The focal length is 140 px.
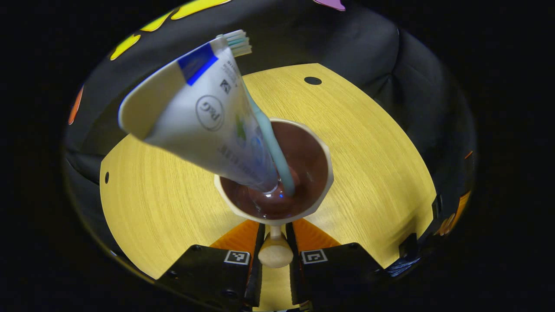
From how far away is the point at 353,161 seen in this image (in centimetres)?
21.6

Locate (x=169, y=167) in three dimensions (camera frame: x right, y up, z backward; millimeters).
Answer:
(-216, -18, -223)

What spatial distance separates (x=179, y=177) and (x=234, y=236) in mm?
198

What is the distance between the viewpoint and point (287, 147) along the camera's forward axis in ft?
0.431

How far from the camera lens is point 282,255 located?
0.066 m

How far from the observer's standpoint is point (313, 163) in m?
0.119

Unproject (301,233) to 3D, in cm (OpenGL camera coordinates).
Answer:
(2.1, -6.6, -9.5)

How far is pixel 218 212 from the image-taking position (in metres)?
0.190

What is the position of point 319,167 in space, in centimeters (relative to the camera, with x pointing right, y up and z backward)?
(3.6, -0.7, -11.1)

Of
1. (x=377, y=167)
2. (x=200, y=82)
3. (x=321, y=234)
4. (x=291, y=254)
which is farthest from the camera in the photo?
(x=377, y=167)

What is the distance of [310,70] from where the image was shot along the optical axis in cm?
34.9

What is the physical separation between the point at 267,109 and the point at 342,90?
0.733 ft

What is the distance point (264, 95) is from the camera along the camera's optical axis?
29.4 cm

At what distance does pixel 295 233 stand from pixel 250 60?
45.6 cm

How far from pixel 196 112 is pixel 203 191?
21.1cm

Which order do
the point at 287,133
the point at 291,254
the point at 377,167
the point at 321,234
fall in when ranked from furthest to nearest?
the point at 377,167 → the point at 287,133 → the point at 321,234 → the point at 291,254

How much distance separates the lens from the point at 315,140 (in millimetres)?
104

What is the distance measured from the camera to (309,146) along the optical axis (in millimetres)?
114

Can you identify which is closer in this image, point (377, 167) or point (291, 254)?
point (291, 254)

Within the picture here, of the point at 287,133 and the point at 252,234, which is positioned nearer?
the point at 252,234

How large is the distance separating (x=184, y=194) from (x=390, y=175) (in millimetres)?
387

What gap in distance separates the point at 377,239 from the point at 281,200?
0.694ft

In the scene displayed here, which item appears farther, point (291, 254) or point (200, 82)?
point (291, 254)
